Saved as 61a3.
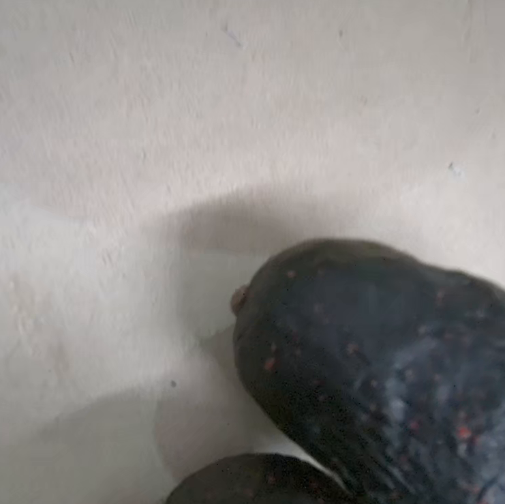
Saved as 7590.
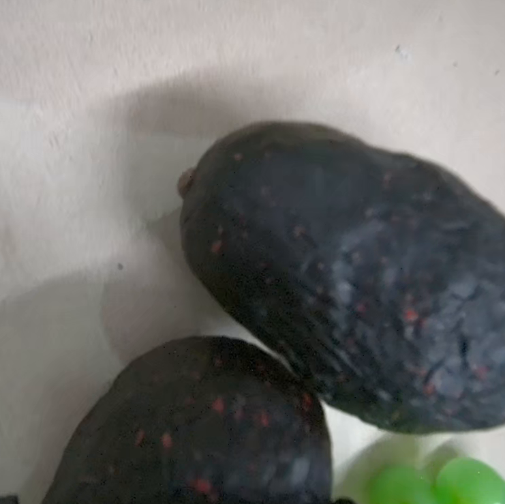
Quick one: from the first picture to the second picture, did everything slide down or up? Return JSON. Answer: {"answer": "up"}
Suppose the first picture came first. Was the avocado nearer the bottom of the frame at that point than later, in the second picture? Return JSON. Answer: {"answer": "yes"}
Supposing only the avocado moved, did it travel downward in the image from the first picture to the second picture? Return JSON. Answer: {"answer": "no"}
